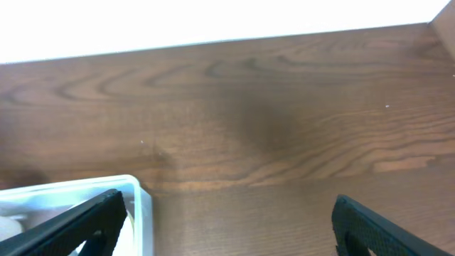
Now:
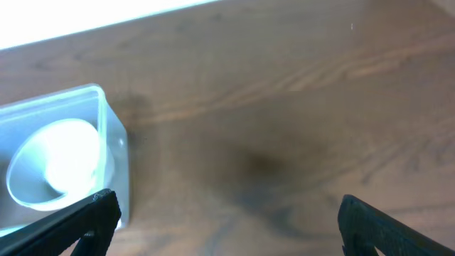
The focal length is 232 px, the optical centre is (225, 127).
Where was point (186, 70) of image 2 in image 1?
[214, 128]
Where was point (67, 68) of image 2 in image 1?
[91, 101]
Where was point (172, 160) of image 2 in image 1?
[194, 237]
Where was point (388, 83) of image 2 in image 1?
[411, 186]
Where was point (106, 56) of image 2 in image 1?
[132, 93]
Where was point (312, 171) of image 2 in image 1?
out of view
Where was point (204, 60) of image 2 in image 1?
[232, 119]
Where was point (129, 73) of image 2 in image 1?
[155, 121]
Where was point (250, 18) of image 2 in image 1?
[284, 72]
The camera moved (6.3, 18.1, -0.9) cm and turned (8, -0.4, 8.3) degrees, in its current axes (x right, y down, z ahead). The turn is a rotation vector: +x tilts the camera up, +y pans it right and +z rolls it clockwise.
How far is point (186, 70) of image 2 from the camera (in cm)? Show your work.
Match in image 1: (214, 128)
Lens distortion: small
Corrected for the turn = (214, 128) rotated by (-8, 0.4, -8.3) degrees = (218, 162)
Disparity in y = 162 - 70 = 92 px
Pixels from centre = 162 - 127 = 35 px
Depth = (focal length * move down - pixels from centre * move ahead) / disparity = (232 * 18.1 - 35 * (-0.9)) / 92 = (4199.2 - (-31.5)) / 92 = 4230.7 / 92 = 46.0 cm
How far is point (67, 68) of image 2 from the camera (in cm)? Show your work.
Match in image 1: (91, 101)
Lens distortion: small
Corrected for the turn = (91, 101) rotated by (-8, 0.4, -8.3) degrees = (93, 153)
Disparity in y = 153 - 68 = 85 px
Pixels from centre = 153 - 127 = 26 px
Depth = (focal length * move down - pixels from centre * move ahead) / disparity = (232 * 18.1 - 26 * (-0.9)) / 85 = (4199.2 - (-23.4)) / 85 = 4222.6 / 85 = 49.7 cm
